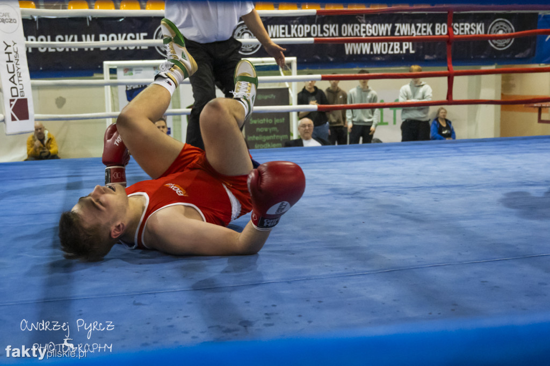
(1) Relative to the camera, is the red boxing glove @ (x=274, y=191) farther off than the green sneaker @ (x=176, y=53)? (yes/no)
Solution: No
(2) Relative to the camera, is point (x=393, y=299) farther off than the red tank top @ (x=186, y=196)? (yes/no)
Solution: No
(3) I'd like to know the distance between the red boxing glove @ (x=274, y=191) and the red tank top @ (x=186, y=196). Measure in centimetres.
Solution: Roughly 57.7 cm
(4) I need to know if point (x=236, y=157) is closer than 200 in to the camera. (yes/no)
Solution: Yes
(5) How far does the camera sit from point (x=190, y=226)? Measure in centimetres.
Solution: Roughly 301.0 cm
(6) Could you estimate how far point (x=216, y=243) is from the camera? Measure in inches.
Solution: Roughly 118.7 in
